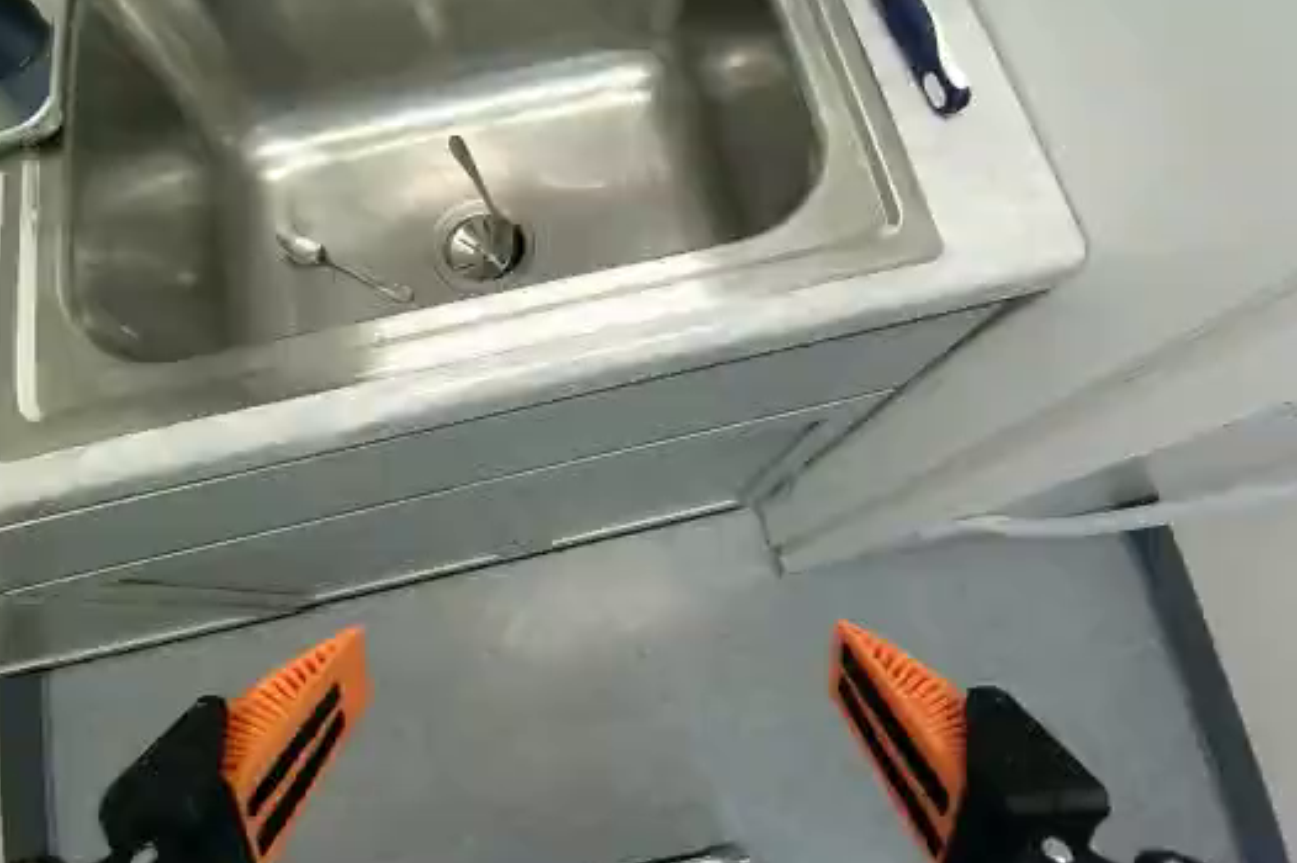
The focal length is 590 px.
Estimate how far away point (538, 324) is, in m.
0.38
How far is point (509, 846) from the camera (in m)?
1.13
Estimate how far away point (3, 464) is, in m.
0.38
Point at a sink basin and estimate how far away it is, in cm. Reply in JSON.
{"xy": [257, 215], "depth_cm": 62.3}
